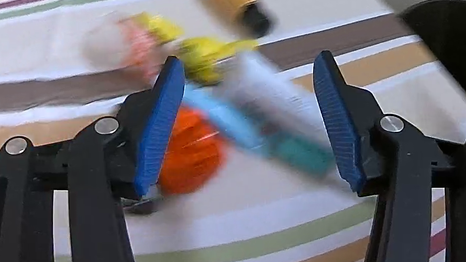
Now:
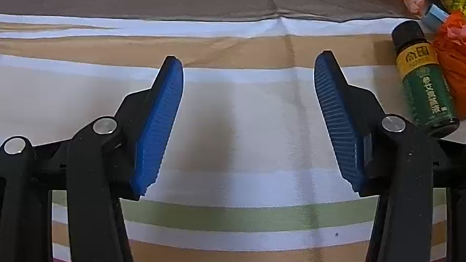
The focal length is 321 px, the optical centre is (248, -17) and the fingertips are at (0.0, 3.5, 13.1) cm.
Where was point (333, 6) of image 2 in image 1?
[81, 89]
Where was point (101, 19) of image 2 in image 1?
out of view
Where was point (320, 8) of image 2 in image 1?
[69, 93]
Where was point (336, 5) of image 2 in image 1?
[83, 88]
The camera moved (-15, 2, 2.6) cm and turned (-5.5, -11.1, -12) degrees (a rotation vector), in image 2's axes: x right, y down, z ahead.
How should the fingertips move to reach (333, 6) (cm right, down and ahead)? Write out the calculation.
Same point in image 1: (81, 89)
Lens distortion: too large to triangulate
Depth ≈ 20.7 cm
Right of the camera = (x - centre x) × depth / focal length = (333 - 248) × 20.7 / 321 = 5.5 cm
Down from the camera = (y - centre y) × depth / focal length = (6 - (-17)) × 20.7 / 321 = 1.5 cm
From the fingertips = (right, down, depth) - fingertips = (5.5, 1.5, 20.7) - (0.0, 3.5, 13.1) = (5.5, -2.0, 7.6) cm
Between the fingers? no
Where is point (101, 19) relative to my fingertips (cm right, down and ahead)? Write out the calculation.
Same point in image 1: out of view, so can't triangulate
Depth ≈ 19.3 cm
Right of the camera ≈ -9.6 cm
Down from the camera ≈ 2.4 cm
From the fingertips = (right, down, depth) - fingertips = (-9.6, 2.4, 19.3) - (0.0, 3.5, 13.1) = (-9.6, -1.1, 6.2) cm
Between the fingers? no
